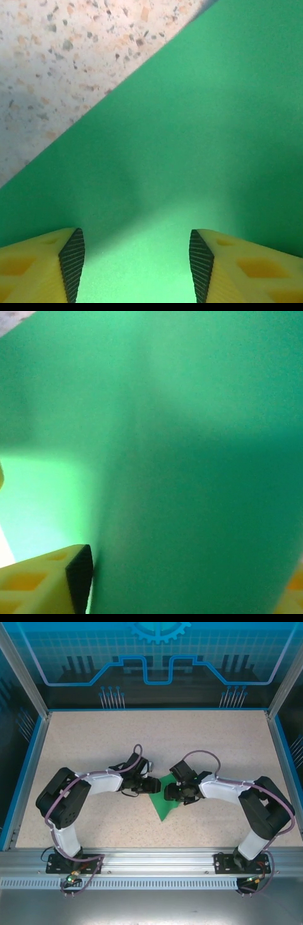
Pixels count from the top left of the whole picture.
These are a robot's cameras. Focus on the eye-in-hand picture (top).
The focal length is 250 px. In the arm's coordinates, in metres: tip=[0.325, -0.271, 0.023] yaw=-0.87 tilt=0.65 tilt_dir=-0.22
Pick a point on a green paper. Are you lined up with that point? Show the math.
Green paper: pixel (196, 137)
Spot straight below the gripper: (123, 230)
Error right in the picture ~ 0.037 m
Error up in the picture ~ 0.037 m
Picture right, in the arm's axes = (cos(yaw), sin(yaw)) = (cos(-0.87), sin(-0.87)) = (0.645, -0.764)
Picture up, in the arm's axes = (-sin(yaw), cos(yaw)) = (0.764, 0.645)
Move = error right * picture right + error up * picture up = 0.037 * (0.645, -0.764) + 0.037 * (0.764, 0.645) = (0.052, -0.004) m
Target = tip + move = (0.325, -0.271) + (0.052, -0.004) = (0.377, -0.275) m
Distance to move = sqrt(0.052**2 + (-0.004)**2) = 0.052 m
Lined up (within 0.02 m)? 0.052 >= 0.02, so no
